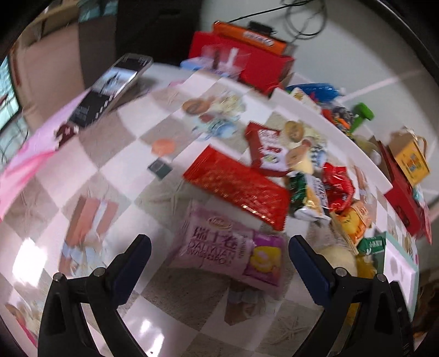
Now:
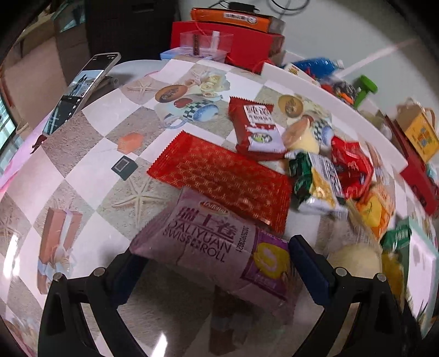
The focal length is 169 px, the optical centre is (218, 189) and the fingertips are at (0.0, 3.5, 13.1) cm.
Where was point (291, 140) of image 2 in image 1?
[292, 162]
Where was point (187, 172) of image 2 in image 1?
[213, 180]
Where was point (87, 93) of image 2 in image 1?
[120, 93]
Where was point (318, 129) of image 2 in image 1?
[314, 153]
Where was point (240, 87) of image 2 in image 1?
[254, 110]
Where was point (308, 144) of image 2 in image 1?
[305, 166]
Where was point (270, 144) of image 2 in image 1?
[277, 164]
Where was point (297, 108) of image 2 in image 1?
[299, 133]
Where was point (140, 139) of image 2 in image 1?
[172, 146]
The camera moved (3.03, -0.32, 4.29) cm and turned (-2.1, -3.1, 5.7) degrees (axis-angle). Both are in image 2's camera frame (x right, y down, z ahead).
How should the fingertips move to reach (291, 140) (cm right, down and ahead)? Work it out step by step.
Same point in image 1: (292, 162)
Lens distortion: too large to triangulate
Estimated depth ≈ 15.6 cm
Right of the camera ≈ 7.4 cm
Down from the camera ≈ -5.0 cm
From the fingertips = (right, down, depth) - fingertips = (7.4, -5.0, 15.6) - (0.0, 3.5, 13.1) = (7.4, -8.5, 2.5) cm
Would closing now pinch that exact spot? no
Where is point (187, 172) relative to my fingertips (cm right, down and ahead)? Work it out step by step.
Same point in image 1: (213, 180)
Lens distortion: small
Without the rotation = (213, 180) rotated by (2.1, 3.1, -5.7) degrees = (221, 174)
Parallax in x = 221 - 187 = 34 px
Pixels from centre = 221 - 218 = 3 px
Depth = (focal length * move right - pixels from centre * move ahead) / parallax = (169 * 3.03 - 3 * 4.29) / 34 = (512.07 - 12.87) / 34 = 499.2 / 34 = 14.7 cm
Right of the camera = (x - centre x) * depth / focal length = (187 - 218) * 14.7 / 169 = -2.7 cm
Down from the camera = (y - centre y) * depth / focal length = (172 - 189) * 14.7 / 169 = -1.5 cm
From the fingertips = (right, down, depth) - fingertips = (-2.7, -1.5, 14.7) - (0.0, 3.5, 13.1) = (-2.7, -5.0, 1.6) cm
Would closing now pinch that exact spot? no
